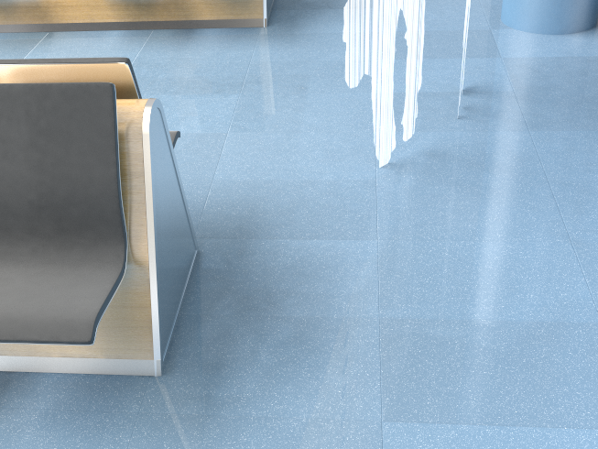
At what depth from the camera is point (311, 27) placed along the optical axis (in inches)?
214

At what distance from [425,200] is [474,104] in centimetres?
103

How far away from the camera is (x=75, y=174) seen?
2.40 m

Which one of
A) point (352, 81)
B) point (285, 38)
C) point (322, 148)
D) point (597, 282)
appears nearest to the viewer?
point (597, 282)

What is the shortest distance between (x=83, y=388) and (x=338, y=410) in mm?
814

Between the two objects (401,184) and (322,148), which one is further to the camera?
(322,148)

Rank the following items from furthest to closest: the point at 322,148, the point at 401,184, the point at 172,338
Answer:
the point at 322,148, the point at 401,184, the point at 172,338

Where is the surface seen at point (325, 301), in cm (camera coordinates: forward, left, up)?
(290, -9, -28)

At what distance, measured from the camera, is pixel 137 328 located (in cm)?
256

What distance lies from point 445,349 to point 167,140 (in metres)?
1.14

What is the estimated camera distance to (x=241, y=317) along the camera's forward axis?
284 centimetres

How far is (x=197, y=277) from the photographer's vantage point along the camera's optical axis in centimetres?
305

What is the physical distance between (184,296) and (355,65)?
1193mm

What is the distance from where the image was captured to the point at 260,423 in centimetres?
240

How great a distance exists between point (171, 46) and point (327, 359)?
3184 mm

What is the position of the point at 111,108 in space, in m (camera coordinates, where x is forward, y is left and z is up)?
(2.36, 0.55, 0.34)

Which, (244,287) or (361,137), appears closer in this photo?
(244,287)

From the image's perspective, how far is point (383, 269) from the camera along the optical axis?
3.06 metres

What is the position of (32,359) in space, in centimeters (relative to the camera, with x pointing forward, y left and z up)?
(261, 87, -44)

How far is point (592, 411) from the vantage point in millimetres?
2412

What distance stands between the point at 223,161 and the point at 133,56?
1.63m

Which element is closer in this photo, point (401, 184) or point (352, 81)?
point (352, 81)

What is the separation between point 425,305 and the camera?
287cm
